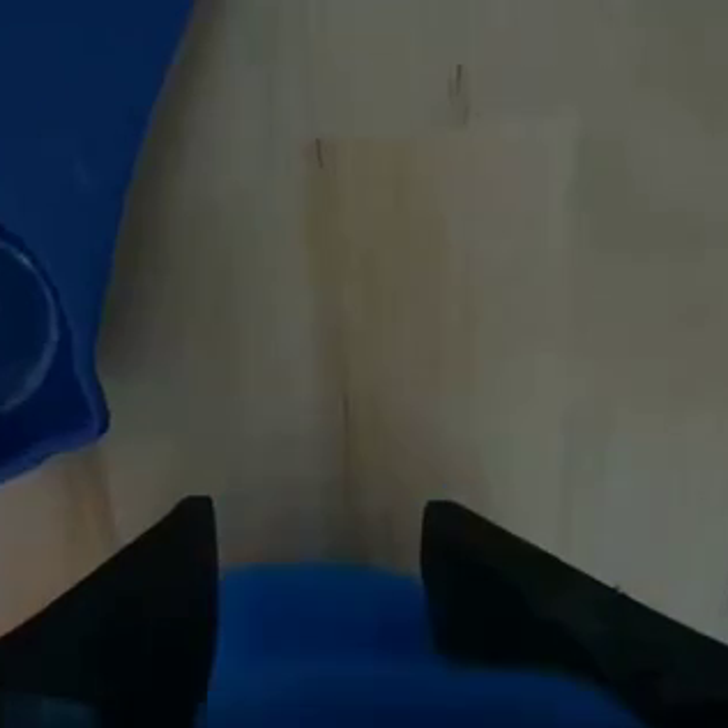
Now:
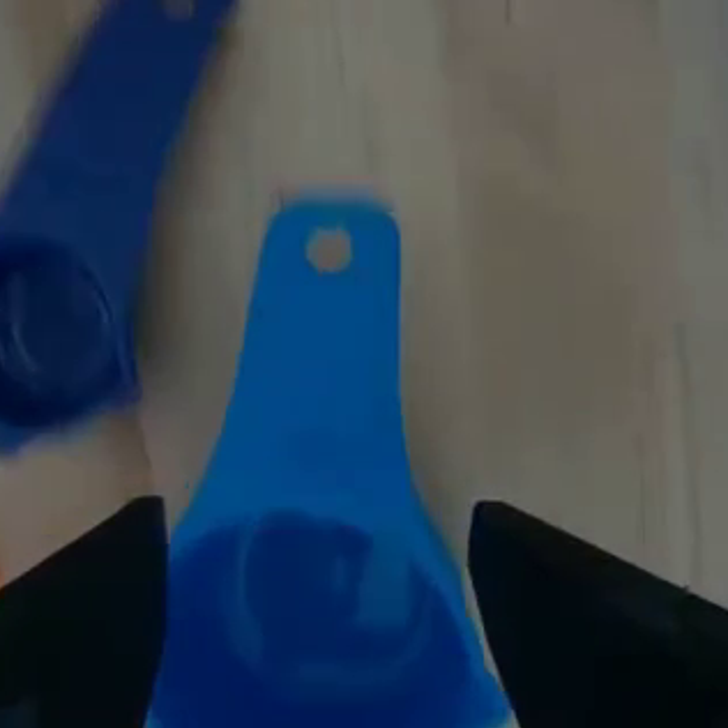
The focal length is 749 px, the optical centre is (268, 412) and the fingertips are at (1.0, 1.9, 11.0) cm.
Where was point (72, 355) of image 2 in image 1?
[4, 363]
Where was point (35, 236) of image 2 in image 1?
out of view
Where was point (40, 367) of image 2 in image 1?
out of view
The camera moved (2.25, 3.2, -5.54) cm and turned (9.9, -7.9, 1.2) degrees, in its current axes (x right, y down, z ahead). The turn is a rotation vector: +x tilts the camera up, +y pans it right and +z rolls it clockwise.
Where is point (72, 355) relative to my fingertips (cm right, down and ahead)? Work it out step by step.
In image 1: (4, 363)
Lens distortion: small
Without the rotation = (4, 363) rotated by (-9.9, 7.9, -1.2) degrees = (115, 497)
Disparity in y = 497 − 355 = 142 px
Pixels from centre = 497 − 412 = 85 px
Depth = (focal length × move down − pixels from centre × move ahead) / disparity = (749 × 3.2 − 85 × (-5.54)) / 142 = (2396.8 − (-470.9)) / 142 = 2867.7 / 142 = 20.2 cm
Right of the camera = (x − centre x) × depth / focal length = (72 − 268) × 20.2 / 749 = -5.3 cm
Down from the camera = (y − centre y) × depth / focal length = (355 − 412) × 20.2 / 749 = -1.5 cm
From the fingertips = (right, down, depth) − fingertips = (-5.3, -1.5, 20.2) − (1.0, 1.9, 11.0) = (-6.3, -3.4, 9.2) cm
Between the fingers? no
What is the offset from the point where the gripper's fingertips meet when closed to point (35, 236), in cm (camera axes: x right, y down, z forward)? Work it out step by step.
In image 1: out of view, so can't triangulate
Depth by eye ≈ 18.1 cm
Right of the camera = (x − centre x) × depth / focal length = (35 − 268) × 18.1 / 749 = -5.6 cm
Down from the camera = (y − centre y) × depth / focal length = (236 − 412) × 18.1 / 749 = -4.3 cm
From the fingertips = (right, down, depth) − fingertips = (-5.6, -4.3, 18.1) − (1.0, 1.9, 11.0) = (-6.6, -6.2, 7.1) cm
Between the fingers? no
